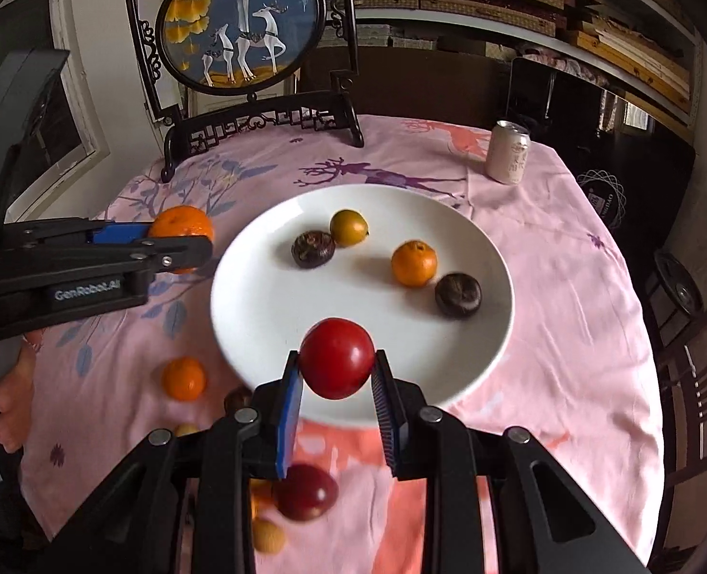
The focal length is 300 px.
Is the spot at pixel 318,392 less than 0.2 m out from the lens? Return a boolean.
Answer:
true
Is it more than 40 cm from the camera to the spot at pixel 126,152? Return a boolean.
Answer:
true
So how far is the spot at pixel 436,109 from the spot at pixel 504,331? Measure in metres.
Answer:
1.067 m
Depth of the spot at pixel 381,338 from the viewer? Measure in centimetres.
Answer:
22.9 cm
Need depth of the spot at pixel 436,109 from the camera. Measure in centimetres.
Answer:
96.0 cm
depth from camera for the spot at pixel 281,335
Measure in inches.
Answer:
9.1 in
